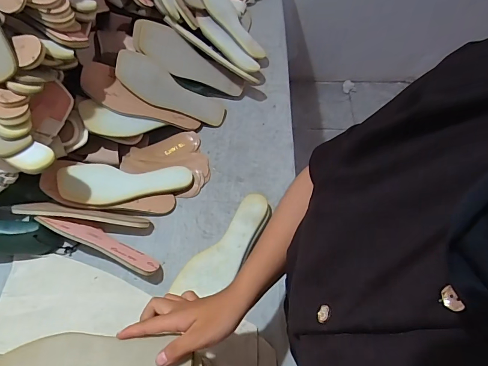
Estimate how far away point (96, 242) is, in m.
0.606
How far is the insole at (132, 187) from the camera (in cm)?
66.4
